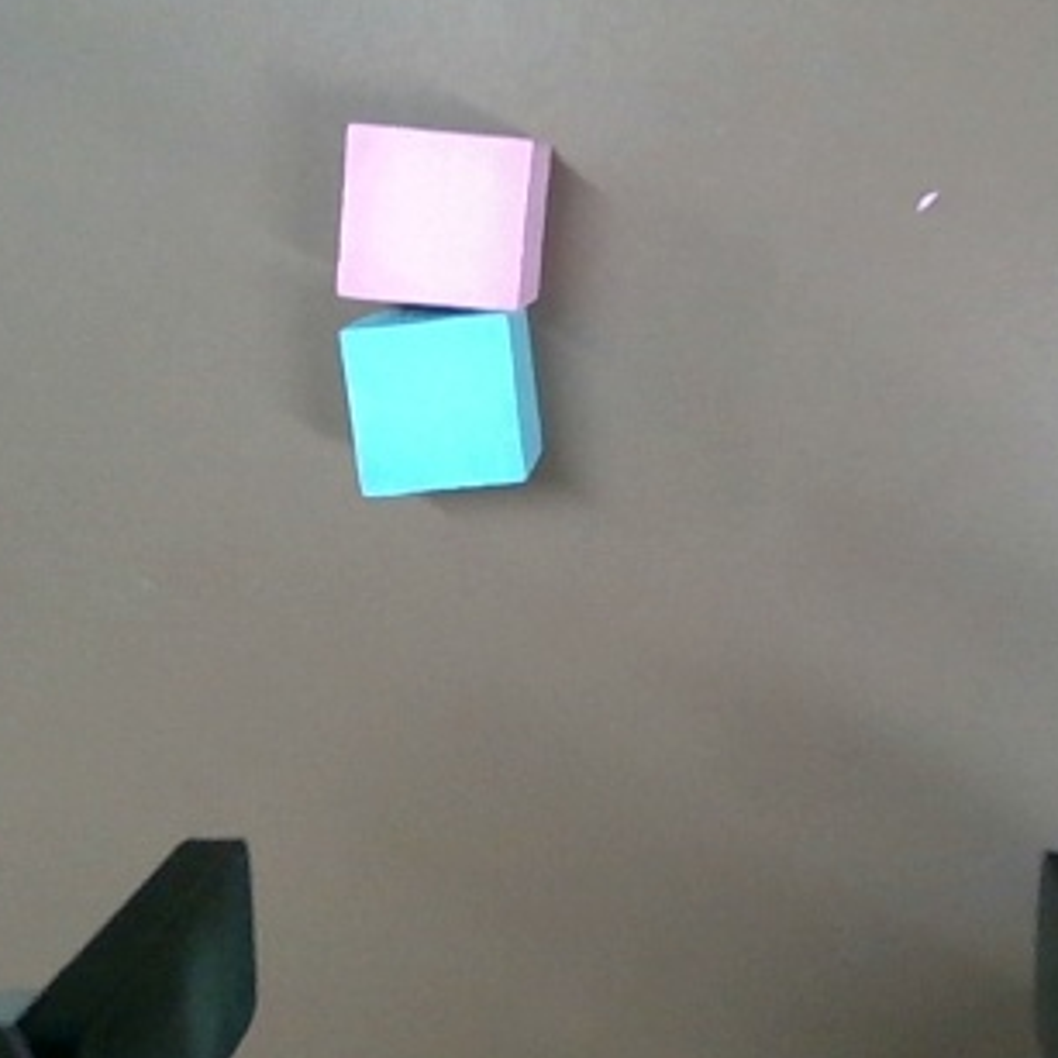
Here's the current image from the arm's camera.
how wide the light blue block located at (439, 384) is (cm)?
6.4 cm
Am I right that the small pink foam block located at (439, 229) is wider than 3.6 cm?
yes
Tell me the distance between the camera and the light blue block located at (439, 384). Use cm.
47.0 cm
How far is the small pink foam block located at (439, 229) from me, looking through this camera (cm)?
46.1 cm
